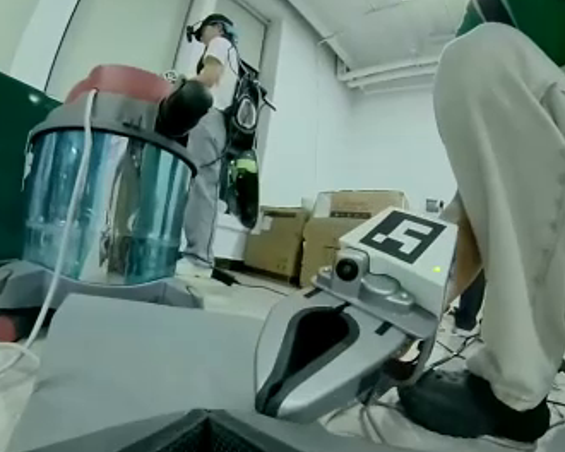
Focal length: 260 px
> the depth at the point at (331, 120) (inches)? No need to be exact.
124
> Which is farther away in this picture, the point at (154, 185) or the point at (432, 185)?
point at (432, 185)
> Where along the depth axis is the point at (96, 113), counting from the camera (inches)? No need to be exact.
12
> Is the point at (368, 329) out past 10 inches from the camera? Return a boolean.
False
> Let me know the depth of the point at (401, 108). (Unit: inches) No need to be exact.
126
> What's the z-distance of the point at (2, 129) from the camera (inches)? No need to be exact.
18
